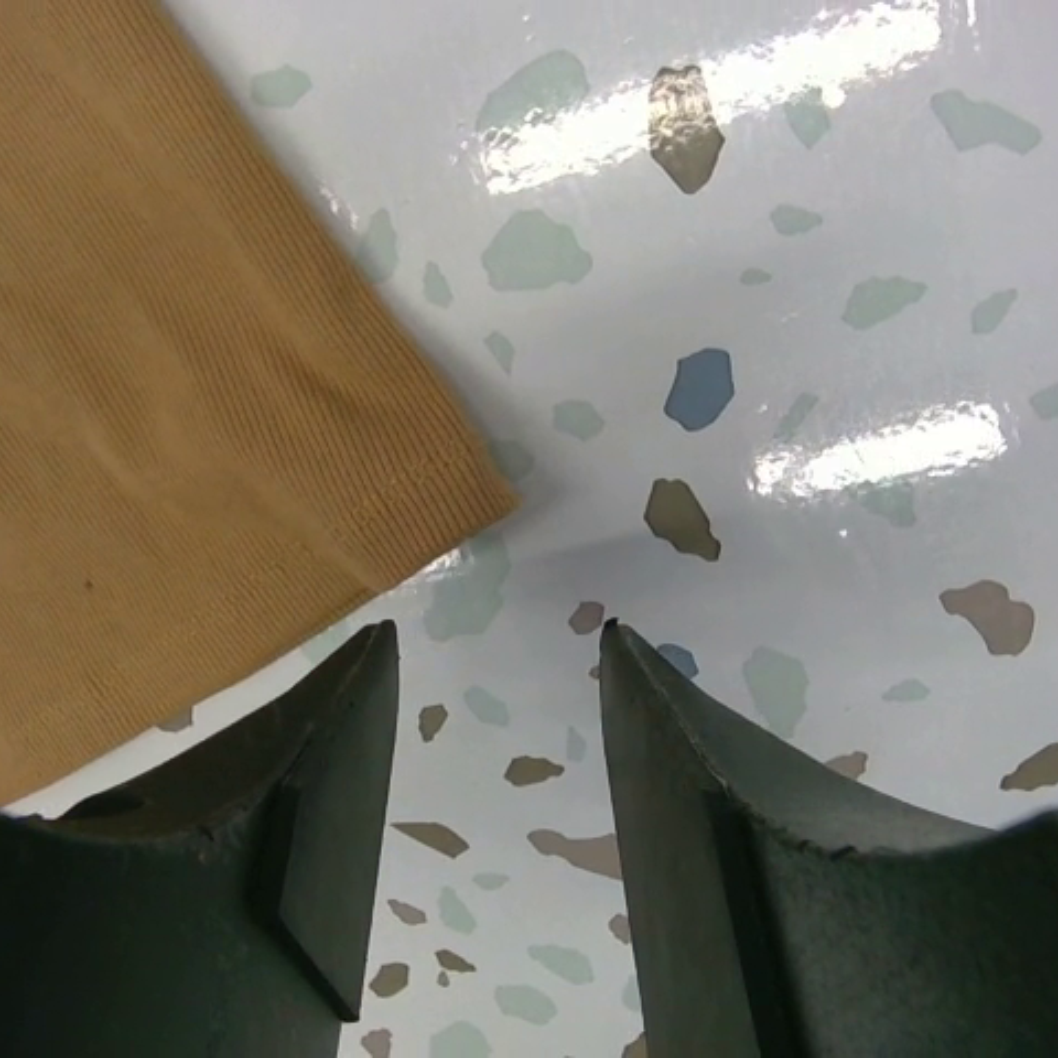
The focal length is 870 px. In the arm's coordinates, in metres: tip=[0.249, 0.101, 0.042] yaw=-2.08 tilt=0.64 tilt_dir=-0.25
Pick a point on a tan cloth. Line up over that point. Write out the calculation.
Tan cloth: pixel (117, 435)
Going straight down, the gripper lands at: (529, 585)
Offset right in the picture ≈ -0.089 m
Offset up in the picture ≈ 0.030 m
Picture right, in the arm's axes = (cos(yaw), sin(yaw)) = (cos(-2.08), sin(-2.08)) = (-0.487, -0.873)
Picture up, in the arm's axes = (-sin(yaw), cos(yaw)) = (0.873, -0.487)
Move = offset right × picture right + offset up × picture up = -0.089 × (-0.487, -0.873) + 0.030 × (0.873, -0.487) = (0.070, 0.063) m
Goal = tip + move = (0.249, 0.101) + (0.070, 0.063) = (0.319, 0.164) m
Length of the move = √(0.070² + 0.063²) = 0.094 m
Lined up to begin with (within 0.02 m)? 0.094 ≥ 0.02, so no
